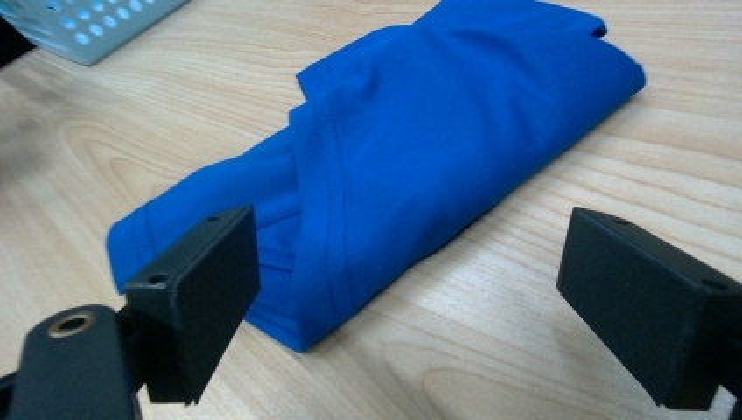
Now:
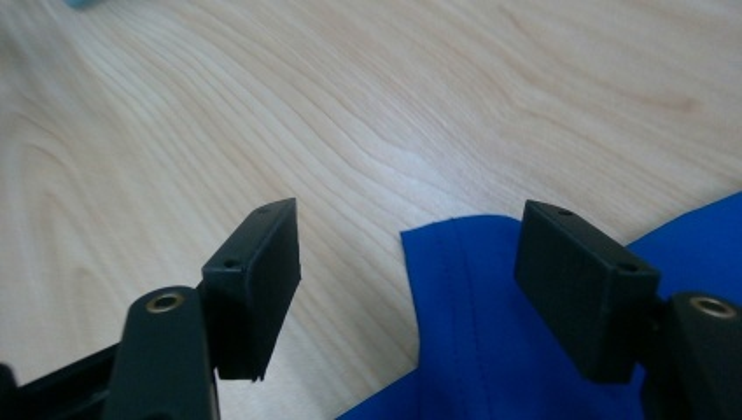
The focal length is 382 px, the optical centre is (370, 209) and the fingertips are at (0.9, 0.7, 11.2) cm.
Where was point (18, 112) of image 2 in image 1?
[60, 117]
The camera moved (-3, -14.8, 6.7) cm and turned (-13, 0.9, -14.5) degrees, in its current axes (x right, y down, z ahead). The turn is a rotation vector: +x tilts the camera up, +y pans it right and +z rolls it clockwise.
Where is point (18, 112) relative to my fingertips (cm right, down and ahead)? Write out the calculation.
Same point in image 1: (60, 117)
Lens distortion: small
With the camera's turn undone = (60, 117) rotated by (13, -0.9, 14.5) degrees = (63, -72)
Disparity in y = -72 - 112 = -184 px
Pixels from centre = -72 - 209 = -281 px
Depth = (focal length × move down - pixels from centre × move ahead) / disparity = (382 × (-14.8) - (-281) × 6.7) / (-184) = (-5653.6 - (-1882.7)) / (-184) = -3770.9 / (-184) = 20.5 cm
Right of the camera ≈ -19.1 cm
Down from the camera ≈ -5.2 cm
From the fingertips = (right, down, depth) - fingertips = (-19.1, -5.2, 20.5) - (0.9, 0.7, 11.2) = (-20.0, -5.9, 9.3) cm
Would closing now pinch that exact spot? no
